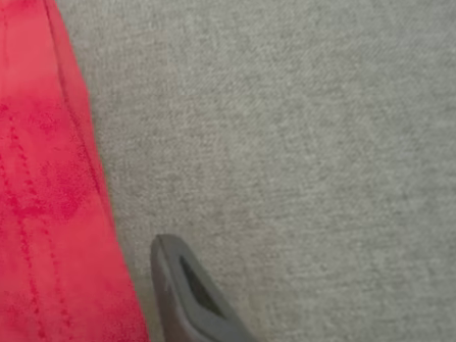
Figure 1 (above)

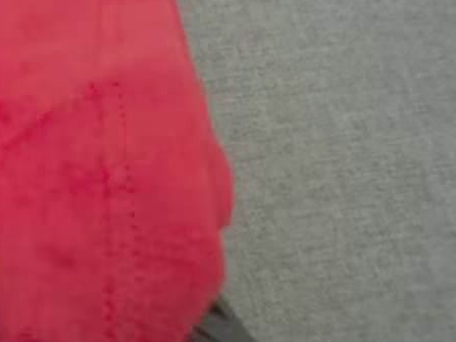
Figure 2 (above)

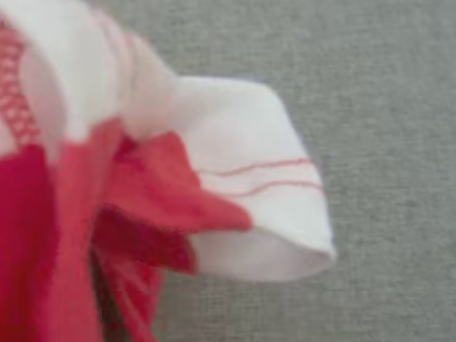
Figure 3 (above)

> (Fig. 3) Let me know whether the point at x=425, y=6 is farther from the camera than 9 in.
No
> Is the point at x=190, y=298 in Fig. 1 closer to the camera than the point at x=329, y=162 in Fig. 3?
Yes
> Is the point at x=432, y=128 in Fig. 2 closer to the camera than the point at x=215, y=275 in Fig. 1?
No
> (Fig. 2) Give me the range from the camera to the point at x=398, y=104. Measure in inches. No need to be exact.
6
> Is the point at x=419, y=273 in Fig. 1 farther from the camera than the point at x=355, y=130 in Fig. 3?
No
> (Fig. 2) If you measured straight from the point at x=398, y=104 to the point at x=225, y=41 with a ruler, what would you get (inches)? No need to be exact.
2
